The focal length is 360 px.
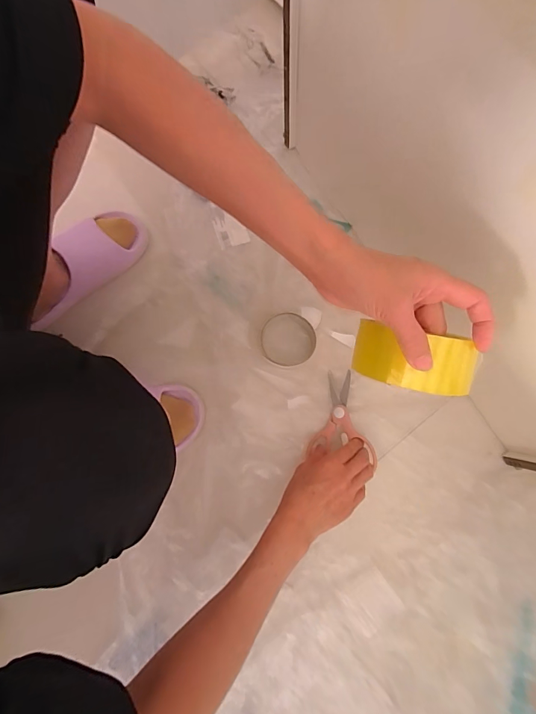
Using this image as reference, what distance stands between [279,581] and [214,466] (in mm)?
189

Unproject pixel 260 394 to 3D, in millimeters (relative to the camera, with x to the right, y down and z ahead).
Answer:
(-10, 50, 509)

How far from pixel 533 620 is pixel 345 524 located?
246 millimetres

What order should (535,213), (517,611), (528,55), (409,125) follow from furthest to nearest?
(517,611) → (409,125) → (535,213) → (528,55)

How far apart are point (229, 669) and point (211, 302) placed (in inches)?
16.56

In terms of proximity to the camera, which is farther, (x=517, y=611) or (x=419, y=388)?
(x=517, y=611)

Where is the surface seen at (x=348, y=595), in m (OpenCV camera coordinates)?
(0.105, 0.308, 0.478)

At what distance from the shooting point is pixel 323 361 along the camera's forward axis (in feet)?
1.76

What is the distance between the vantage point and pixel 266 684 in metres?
0.45

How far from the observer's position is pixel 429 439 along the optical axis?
0.50m

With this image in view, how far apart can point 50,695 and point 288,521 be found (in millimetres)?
224

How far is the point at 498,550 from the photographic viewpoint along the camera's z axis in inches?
17.64

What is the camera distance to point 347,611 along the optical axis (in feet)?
1.55

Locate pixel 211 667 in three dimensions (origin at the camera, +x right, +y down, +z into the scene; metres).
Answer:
(-0.046, 0.254, 0.311)

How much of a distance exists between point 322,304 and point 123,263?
30.9 centimetres

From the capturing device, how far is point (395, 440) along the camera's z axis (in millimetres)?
512

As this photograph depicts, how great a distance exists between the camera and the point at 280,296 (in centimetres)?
54.2

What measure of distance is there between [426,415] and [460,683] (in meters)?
0.32

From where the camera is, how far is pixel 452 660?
1.471ft

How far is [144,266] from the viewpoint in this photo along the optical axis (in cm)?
55.9

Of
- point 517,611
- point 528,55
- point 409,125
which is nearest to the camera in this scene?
point 528,55

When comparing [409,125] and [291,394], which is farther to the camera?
[291,394]

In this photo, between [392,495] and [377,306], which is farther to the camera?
[392,495]
